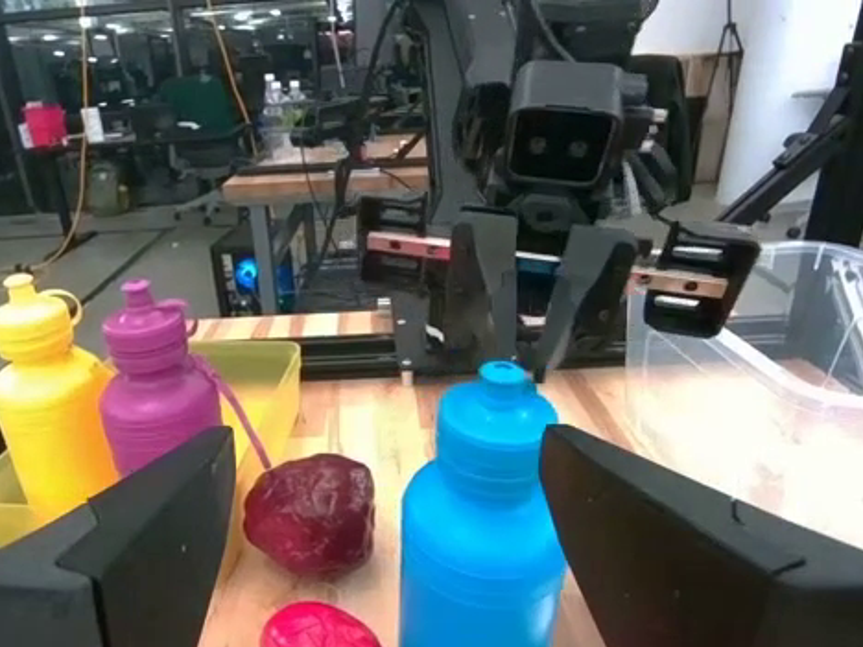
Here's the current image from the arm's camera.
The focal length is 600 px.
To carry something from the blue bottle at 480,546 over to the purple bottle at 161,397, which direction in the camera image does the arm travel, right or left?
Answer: Left.
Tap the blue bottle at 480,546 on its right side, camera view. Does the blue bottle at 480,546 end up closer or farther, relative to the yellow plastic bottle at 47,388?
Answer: Closer.
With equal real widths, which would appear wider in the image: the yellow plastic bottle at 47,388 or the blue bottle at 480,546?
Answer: The blue bottle.
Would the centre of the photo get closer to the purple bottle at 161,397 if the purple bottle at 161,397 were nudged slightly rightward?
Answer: Yes.
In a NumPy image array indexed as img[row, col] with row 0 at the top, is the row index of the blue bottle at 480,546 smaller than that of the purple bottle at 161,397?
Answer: No.
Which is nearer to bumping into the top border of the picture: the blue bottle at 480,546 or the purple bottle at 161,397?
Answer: The purple bottle.
